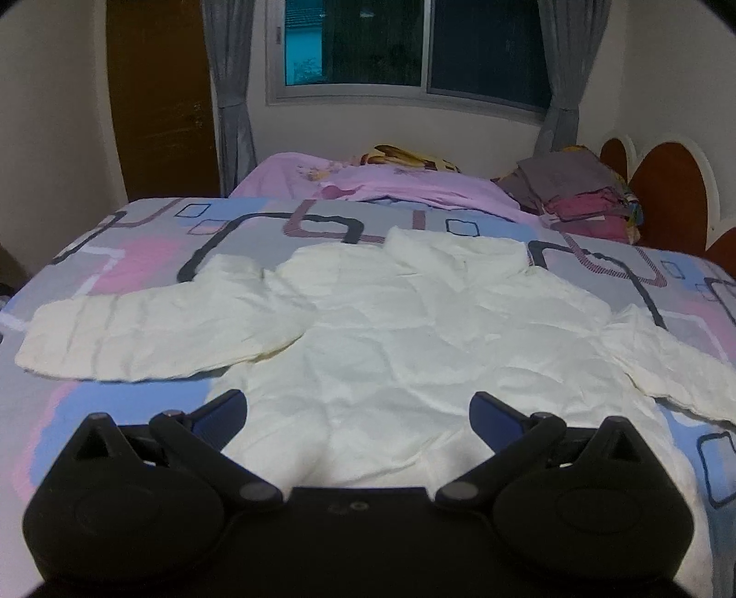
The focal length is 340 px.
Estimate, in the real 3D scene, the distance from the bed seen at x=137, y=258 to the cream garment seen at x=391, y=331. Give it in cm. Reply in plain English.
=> In the real scene, the bed seen at x=137, y=258 and the cream garment seen at x=391, y=331 are separated by 45.5 centimetres, point to point.
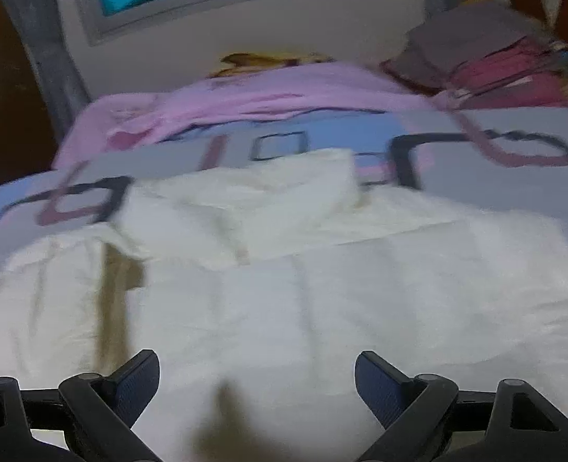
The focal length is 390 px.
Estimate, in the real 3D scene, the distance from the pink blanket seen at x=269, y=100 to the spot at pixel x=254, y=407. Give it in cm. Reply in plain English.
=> In the real scene, the pink blanket seen at x=269, y=100 and the spot at pixel x=254, y=407 are separated by 56.0 centimetres, point to point.
